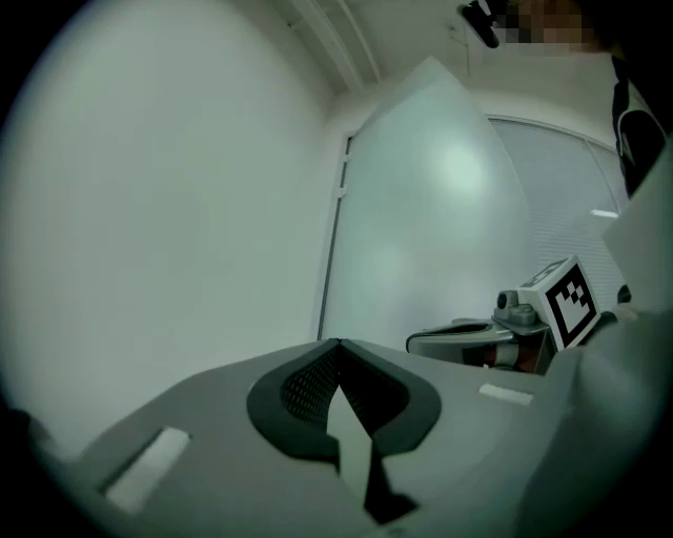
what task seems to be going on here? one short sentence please someone seems to be using hand-held grippers with cameras, maybe to record a demonstration.
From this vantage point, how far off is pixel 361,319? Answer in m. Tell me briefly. About 0.788 meters.
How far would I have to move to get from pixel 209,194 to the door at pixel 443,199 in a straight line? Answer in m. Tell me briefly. About 1.113 meters apart.
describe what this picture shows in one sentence a fisheye view from a gripper with black ridged fingers in a pale room, with a frosted panel behind and another gripper-like device carrying a marker cube on the right.
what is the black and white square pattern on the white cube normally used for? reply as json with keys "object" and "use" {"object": "fiducial marker", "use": "letting a camera track position and orientation"}
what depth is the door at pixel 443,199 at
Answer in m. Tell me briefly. About 0.728 meters.
